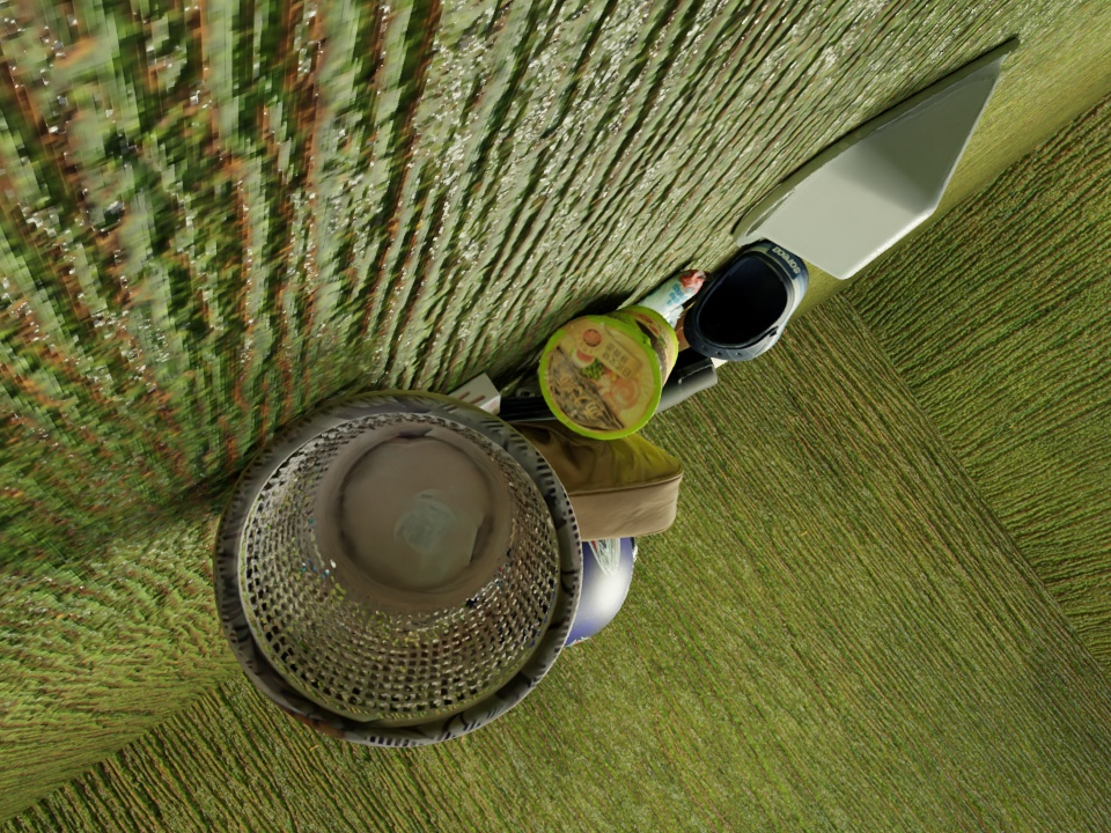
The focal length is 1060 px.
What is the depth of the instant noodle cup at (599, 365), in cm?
96.8
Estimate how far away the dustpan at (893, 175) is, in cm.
101.6
